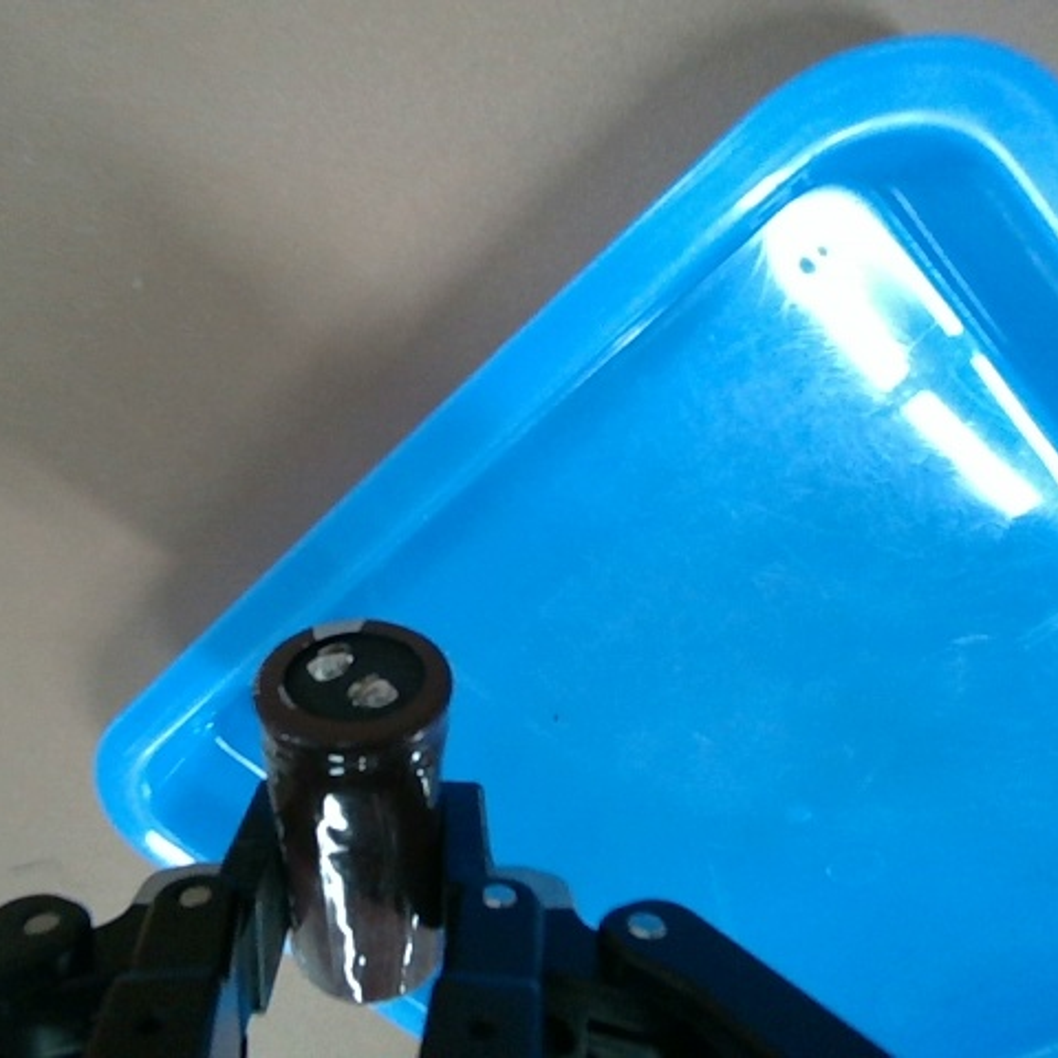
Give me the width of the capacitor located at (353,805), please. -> Approximately 2.5 centimetres
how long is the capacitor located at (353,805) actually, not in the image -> Approximately 6.3 centimetres
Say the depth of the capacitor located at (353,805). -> Approximately 12.3 centimetres
